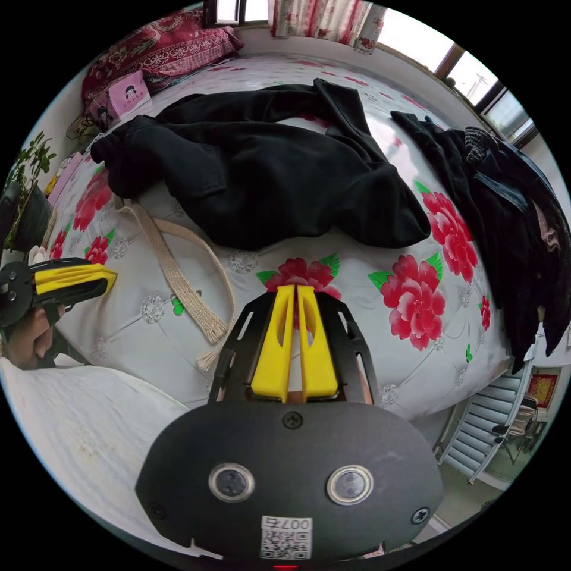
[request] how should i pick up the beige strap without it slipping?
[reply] pinch it firmly across its narrow width and lift it slowly, since it's soft and floppy.
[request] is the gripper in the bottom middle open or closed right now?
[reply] it's closed or very nearly closed, with the yellow fingers side by side.
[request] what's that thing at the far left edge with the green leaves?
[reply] it's a potted plant.
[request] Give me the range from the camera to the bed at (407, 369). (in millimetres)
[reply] 182 millimetres.
